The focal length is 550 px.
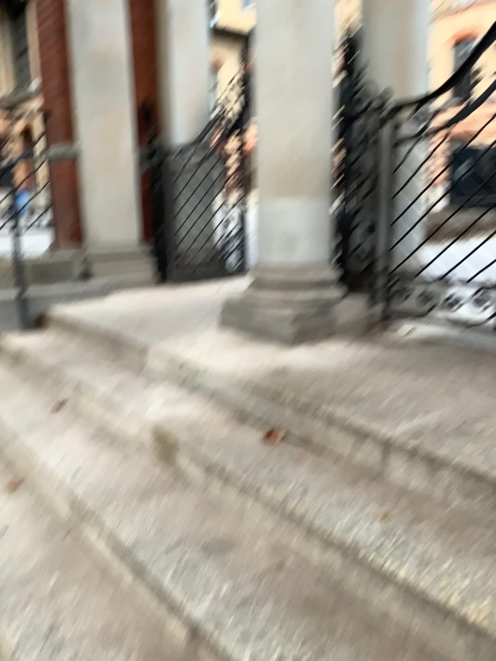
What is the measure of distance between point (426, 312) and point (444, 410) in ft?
3.46

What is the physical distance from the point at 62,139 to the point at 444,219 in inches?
122

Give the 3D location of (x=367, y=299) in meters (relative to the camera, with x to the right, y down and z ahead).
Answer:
(0.66, -0.13, 3.01)

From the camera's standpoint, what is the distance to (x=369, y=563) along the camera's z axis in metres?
1.30

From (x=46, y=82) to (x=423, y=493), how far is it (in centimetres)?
412

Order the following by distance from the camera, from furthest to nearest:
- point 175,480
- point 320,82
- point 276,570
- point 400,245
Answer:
1. point 400,245
2. point 320,82
3. point 175,480
4. point 276,570

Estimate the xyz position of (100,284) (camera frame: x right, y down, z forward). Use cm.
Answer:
(-114, -30, 427)

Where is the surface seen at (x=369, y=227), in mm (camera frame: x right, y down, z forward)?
(681, -534, 3059)

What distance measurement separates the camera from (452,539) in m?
1.32

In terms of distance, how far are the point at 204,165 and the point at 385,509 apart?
12.6ft

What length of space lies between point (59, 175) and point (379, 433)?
3.61m

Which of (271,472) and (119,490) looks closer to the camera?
(271,472)

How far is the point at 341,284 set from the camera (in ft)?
9.77

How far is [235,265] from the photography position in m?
4.88

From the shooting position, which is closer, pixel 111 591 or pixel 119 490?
pixel 111 591

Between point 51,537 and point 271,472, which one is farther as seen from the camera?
point 51,537

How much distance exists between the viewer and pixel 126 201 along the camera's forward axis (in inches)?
174

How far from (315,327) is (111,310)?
1.68 metres

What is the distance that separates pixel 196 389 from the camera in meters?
2.34

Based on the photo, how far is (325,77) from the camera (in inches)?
100

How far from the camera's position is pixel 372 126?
294cm

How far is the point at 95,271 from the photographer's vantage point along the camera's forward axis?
4305 mm

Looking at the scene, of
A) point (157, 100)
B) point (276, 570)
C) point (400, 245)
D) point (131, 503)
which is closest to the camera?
point (276, 570)
